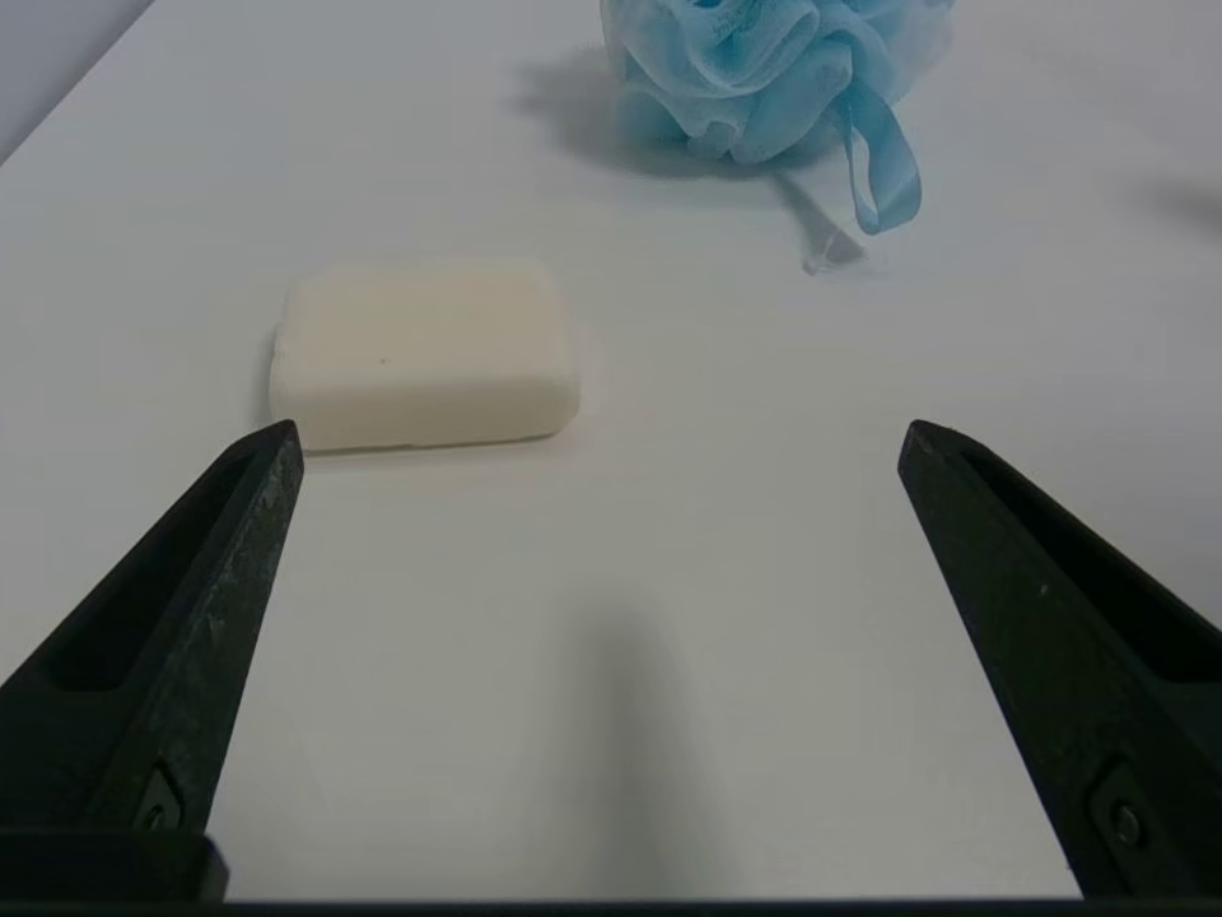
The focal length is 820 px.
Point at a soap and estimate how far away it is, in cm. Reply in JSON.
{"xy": [427, 353], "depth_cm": 22.5}
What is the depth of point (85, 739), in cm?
7.4
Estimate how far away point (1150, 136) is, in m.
0.365
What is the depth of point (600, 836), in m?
0.163
